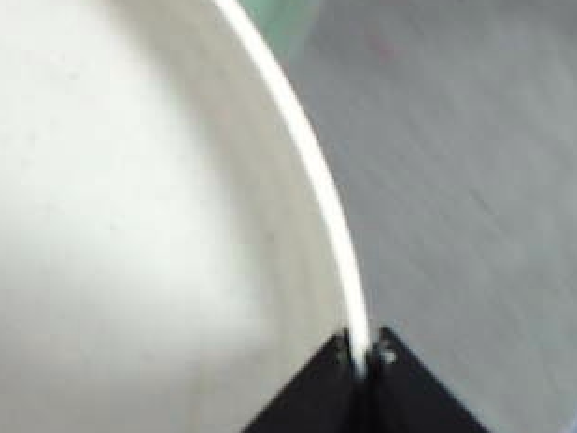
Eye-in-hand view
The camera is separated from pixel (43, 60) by 0.16m.
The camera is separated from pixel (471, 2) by 0.62m.
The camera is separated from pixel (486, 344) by 0.48m.
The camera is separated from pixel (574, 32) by 0.61m.
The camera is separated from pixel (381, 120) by 0.55m.
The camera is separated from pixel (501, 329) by 0.49m.
